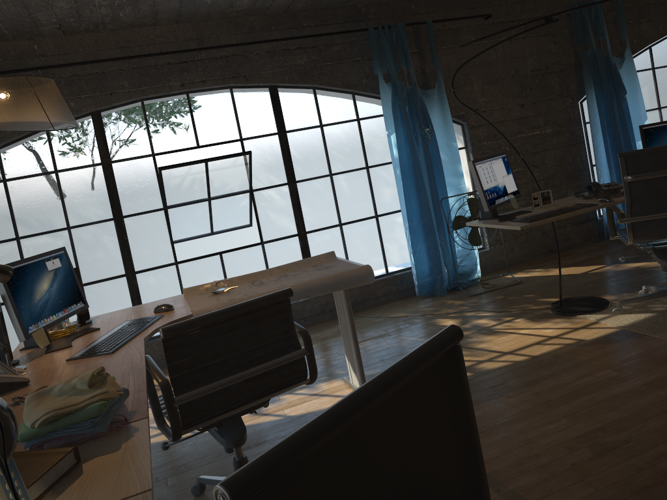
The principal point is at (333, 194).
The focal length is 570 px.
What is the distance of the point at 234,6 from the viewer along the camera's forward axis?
13.8 feet

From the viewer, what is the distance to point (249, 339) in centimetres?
205

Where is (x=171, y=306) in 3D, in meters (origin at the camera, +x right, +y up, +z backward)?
(-0.76, -0.53, -2.70)

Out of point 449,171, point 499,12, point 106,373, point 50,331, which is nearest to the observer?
point 106,373

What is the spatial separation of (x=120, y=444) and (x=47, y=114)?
145 cm

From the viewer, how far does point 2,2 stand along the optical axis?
327cm

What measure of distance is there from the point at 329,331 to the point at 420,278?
918 mm

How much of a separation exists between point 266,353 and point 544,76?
438 cm

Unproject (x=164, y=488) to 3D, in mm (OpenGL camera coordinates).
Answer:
(-748, -1304, -2544)

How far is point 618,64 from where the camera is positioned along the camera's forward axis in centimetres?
554

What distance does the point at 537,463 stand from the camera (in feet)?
7.20

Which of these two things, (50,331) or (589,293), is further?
(589,293)

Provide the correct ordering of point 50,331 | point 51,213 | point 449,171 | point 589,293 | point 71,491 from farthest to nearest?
point 51,213 > point 449,171 > point 589,293 > point 50,331 > point 71,491

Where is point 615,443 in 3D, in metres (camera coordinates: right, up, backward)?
(1.09, -0.97, -2.22)

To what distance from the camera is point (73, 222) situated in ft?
60.4

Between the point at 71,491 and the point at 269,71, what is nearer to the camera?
the point at 71,491

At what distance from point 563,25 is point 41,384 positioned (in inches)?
209

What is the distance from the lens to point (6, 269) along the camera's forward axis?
216 cm

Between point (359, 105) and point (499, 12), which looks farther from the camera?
point (359, 105)

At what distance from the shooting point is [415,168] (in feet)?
15.5

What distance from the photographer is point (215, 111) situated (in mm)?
18688

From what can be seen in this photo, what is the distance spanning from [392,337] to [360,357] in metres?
0.96

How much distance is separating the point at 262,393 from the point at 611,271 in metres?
3.50
